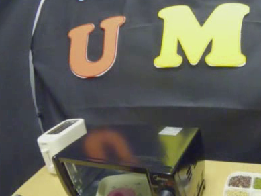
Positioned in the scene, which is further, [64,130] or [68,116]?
[68,116]

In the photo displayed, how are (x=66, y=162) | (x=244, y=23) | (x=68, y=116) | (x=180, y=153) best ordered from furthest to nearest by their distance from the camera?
(x=68, y=116), (x=244, y=23), (x=66, y=162), (x=180, y=153)

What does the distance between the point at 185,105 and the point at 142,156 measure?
1.401 ft

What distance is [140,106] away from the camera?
2.951 feet

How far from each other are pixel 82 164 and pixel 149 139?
18.0 cm

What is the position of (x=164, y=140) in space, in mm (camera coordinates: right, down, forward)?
(83, 115, 505)

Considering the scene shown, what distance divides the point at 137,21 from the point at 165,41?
169mm

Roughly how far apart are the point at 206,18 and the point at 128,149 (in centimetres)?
59.9

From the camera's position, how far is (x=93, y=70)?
99.5cm

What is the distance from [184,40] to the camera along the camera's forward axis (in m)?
0.792

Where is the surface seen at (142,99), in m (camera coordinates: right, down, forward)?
(0.050, 0.006, 0.890)

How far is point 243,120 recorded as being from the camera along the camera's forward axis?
709mm

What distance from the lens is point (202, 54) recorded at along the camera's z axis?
769 millimetres

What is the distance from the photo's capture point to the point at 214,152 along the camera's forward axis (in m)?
0.781

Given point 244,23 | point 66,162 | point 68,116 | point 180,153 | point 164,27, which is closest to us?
point 180,153

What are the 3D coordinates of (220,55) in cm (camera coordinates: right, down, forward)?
(30.8, -18.5, 73.5)

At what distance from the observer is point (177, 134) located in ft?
1.758

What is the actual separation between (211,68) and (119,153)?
48.8 cm

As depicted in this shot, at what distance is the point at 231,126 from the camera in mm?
735

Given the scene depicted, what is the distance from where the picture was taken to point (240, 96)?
0.707 m

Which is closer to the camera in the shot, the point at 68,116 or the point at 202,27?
the point at 202,27

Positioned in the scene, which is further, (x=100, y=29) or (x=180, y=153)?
(x=100, y=29)

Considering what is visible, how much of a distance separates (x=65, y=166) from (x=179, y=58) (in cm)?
56.9
